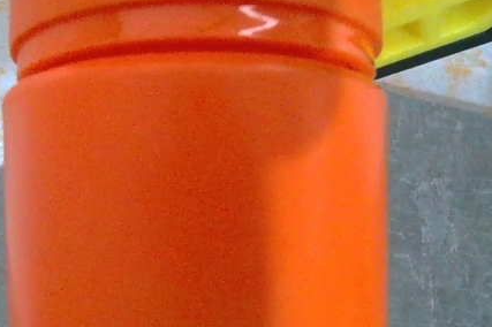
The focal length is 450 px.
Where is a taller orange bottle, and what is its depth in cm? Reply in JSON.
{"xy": [195, 111], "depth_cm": 4.7}
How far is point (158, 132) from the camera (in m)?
0.047
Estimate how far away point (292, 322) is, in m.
0.050
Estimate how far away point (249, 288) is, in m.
0.049
